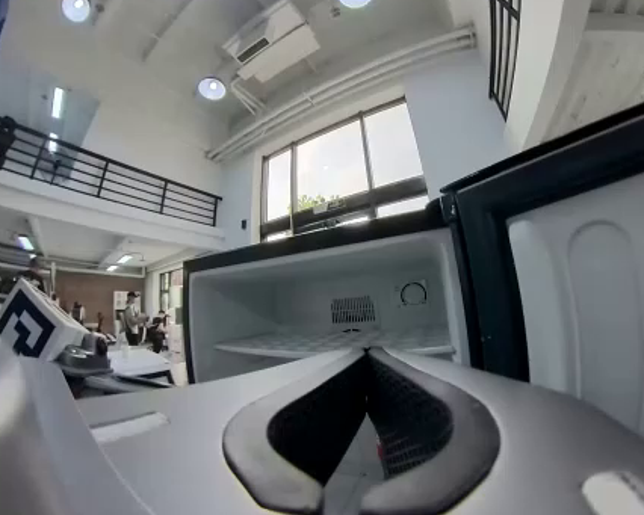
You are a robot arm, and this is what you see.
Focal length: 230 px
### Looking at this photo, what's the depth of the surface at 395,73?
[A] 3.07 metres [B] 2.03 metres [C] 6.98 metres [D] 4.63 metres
A

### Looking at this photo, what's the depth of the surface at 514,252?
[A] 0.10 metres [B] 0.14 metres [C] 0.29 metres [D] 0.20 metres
A

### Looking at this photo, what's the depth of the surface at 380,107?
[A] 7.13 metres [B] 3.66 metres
B

